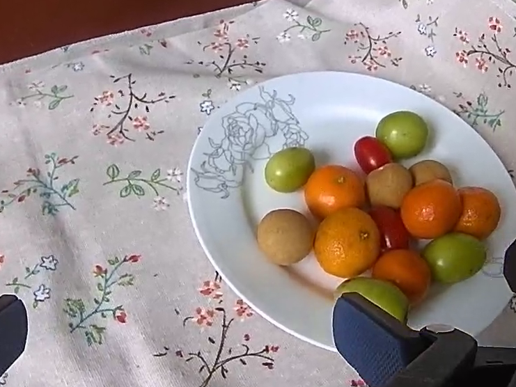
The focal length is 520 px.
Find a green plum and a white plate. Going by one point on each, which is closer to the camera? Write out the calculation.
Green plum: at (290, 167), depth ≈ 28.1 cm
White plate: at (321, 111), depth ≈ 33.6 cm
Depths: 28.1 < 33.6
Closer: green plum
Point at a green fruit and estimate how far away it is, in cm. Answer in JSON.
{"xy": [457, 255], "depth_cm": 23.8}
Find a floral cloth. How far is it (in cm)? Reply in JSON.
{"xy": [35, 179], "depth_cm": 30.3}
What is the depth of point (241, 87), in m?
0.34
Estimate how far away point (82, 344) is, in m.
0.24
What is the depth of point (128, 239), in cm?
27.9
